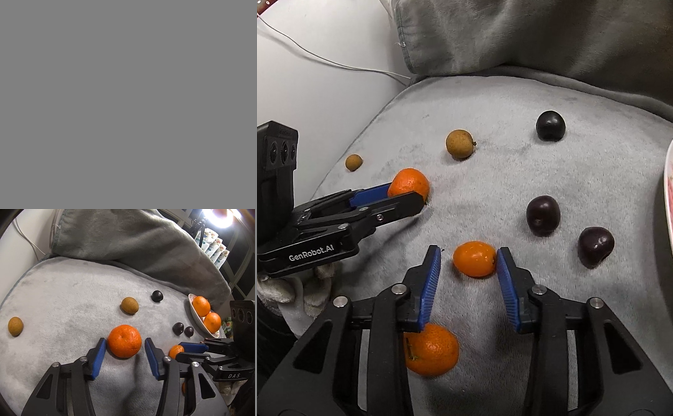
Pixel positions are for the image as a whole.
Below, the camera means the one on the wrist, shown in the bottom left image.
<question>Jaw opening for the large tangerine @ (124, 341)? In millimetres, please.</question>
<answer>Approx. 40 millimetres.</answer>
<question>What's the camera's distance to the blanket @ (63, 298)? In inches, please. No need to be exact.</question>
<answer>Approx. 5 inches.</answer>
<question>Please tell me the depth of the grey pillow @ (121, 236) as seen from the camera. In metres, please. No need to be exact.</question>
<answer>Approx. 0.19 metres.</answer>
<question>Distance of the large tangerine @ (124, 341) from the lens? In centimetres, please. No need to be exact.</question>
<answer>Approx. 10 centimetres.</answer>
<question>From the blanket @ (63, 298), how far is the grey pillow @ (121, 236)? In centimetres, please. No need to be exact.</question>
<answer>Approx. 20 centimetres.</answer>
